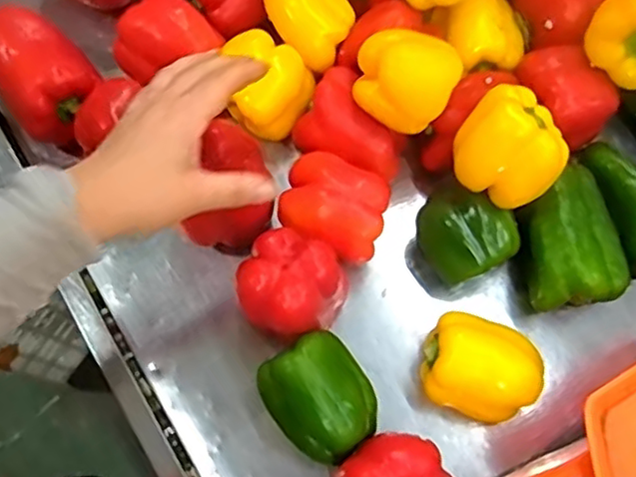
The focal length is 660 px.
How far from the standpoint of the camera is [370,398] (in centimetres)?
50.7

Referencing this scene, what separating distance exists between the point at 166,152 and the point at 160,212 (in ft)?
0.127

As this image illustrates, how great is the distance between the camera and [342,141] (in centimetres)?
55.2

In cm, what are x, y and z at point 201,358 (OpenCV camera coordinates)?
(-10.1, 10.5, 56.8)

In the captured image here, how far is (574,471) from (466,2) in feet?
1.291

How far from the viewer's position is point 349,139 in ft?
1.811

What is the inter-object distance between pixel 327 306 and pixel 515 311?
185mm

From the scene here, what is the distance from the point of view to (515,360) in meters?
0.494

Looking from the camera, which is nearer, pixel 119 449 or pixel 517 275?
pixel 517 275

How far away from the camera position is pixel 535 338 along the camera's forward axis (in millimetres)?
567

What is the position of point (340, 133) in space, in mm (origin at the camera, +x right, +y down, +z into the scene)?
(20, -86, 551)

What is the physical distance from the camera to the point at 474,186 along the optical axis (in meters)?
0.503

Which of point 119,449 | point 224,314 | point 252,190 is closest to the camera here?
point 252,190

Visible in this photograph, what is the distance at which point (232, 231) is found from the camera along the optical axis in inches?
22.38

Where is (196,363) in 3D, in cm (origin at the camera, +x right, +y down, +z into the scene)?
(-10.5, 10.9, 56.7)

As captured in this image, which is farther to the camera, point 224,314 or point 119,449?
point 119,449

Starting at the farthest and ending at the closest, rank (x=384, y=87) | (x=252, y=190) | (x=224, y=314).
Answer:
(x=224, y=314)
(x=384, y=87)
(x=252, y=190)

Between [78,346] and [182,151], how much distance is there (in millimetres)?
995

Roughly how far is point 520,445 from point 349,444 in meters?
0.163

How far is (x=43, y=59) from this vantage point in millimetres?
570

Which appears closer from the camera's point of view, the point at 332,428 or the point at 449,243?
the point at 332,428

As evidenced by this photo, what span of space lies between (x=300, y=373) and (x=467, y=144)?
0.700ft

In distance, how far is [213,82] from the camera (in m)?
0.438
